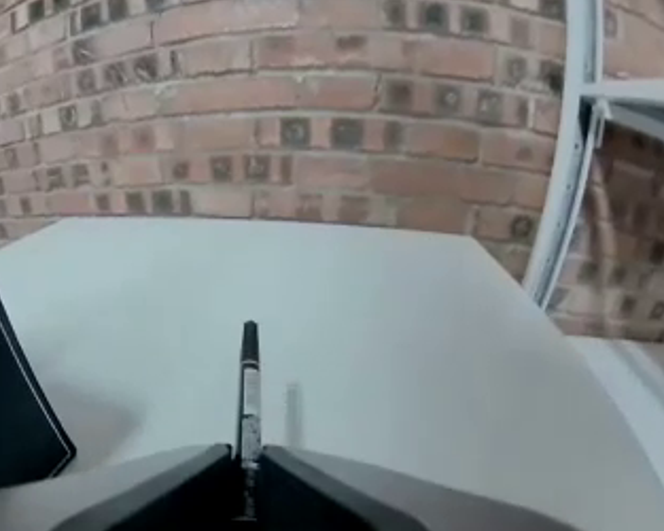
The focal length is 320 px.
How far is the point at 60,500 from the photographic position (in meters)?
0.045

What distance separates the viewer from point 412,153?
1.663ft

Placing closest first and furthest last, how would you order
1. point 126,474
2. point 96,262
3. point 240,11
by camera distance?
1. point 126,474
2. point 96,262
3. point 240,11

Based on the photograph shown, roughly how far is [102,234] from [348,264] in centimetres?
41.2

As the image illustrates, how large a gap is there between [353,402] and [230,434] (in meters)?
0.086

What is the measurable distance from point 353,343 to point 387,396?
61 millimetres

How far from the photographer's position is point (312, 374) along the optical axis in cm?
23.3

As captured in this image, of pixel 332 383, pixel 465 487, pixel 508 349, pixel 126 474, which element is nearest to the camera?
pixel 126 474

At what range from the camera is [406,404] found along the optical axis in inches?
8.54

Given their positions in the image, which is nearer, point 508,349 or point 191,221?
point 508,349

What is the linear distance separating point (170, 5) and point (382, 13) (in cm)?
33.7

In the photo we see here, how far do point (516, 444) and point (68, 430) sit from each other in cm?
29.4

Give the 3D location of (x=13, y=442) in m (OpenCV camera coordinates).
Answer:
(-0.131, 0.077, 0.082)

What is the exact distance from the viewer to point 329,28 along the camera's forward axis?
1.414 feet

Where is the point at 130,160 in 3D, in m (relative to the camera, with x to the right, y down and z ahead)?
(-0.365, -0.204, 0.504)

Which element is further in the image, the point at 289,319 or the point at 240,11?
the point at 240,11

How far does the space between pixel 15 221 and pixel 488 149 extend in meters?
1.030

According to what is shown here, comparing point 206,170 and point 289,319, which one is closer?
point 289,319

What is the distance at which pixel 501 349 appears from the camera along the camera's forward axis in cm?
28.1

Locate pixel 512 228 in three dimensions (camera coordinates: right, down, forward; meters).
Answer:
(0.316, -0.065, 0.551)

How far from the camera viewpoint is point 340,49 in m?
0.444

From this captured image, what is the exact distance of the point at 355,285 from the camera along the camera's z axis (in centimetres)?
36.1

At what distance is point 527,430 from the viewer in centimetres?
20.2
